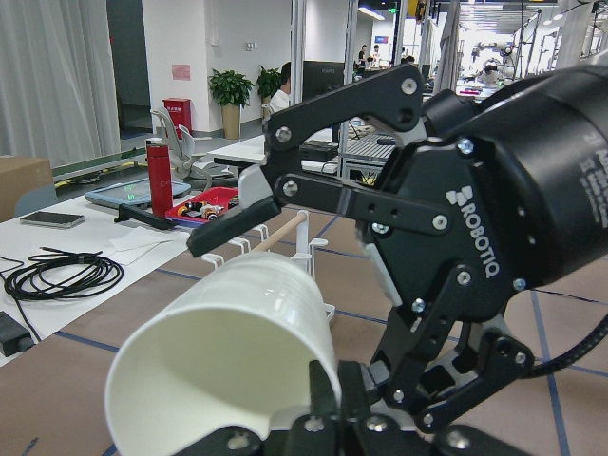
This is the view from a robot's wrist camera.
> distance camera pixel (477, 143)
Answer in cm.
roughly 16.5 centimetres
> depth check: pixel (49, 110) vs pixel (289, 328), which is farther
pixel (49, 110)
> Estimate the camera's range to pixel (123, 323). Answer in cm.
roughly 71.4 centimetres
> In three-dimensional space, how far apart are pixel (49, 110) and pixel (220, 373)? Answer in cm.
roughly 434.7 centimetres
